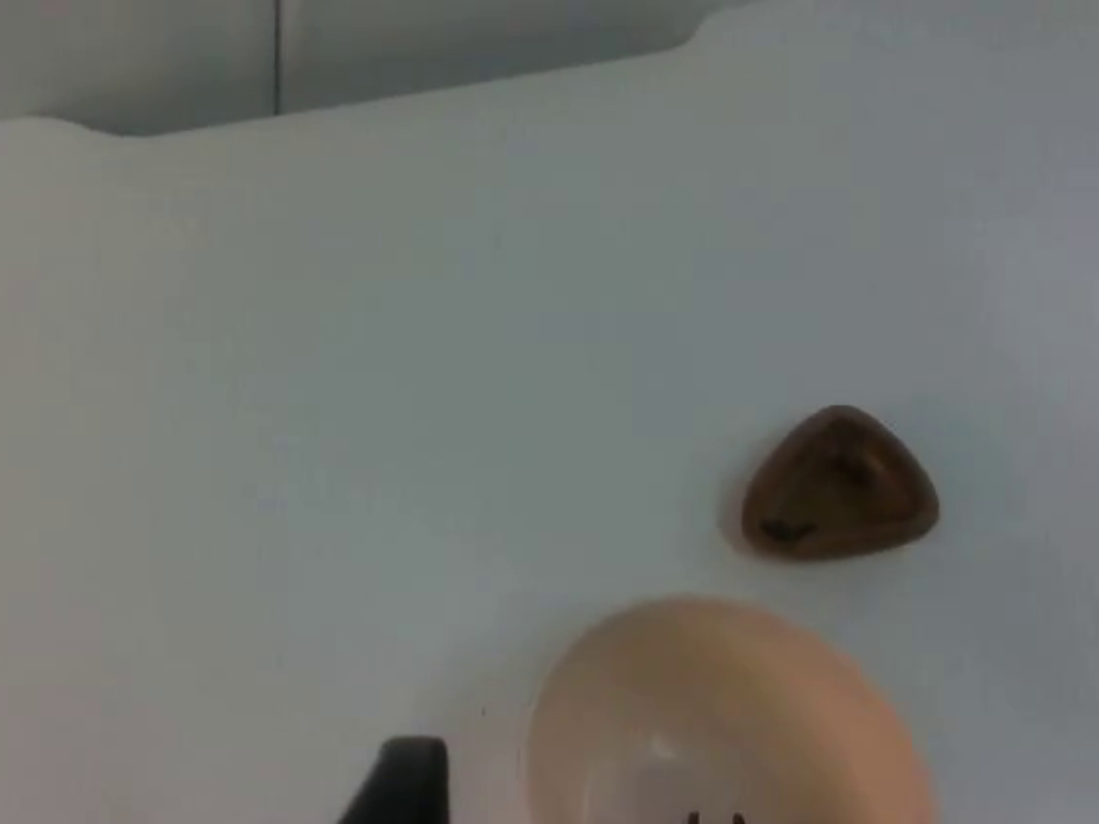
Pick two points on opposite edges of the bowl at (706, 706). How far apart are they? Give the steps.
Real span: about 14.0 cm
Edge pixels: (525, 766), (922, 766)
Span in pixels = 922 - 525 = 397 px
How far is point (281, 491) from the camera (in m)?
0.522
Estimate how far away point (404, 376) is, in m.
0.568
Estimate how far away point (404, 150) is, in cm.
65.4
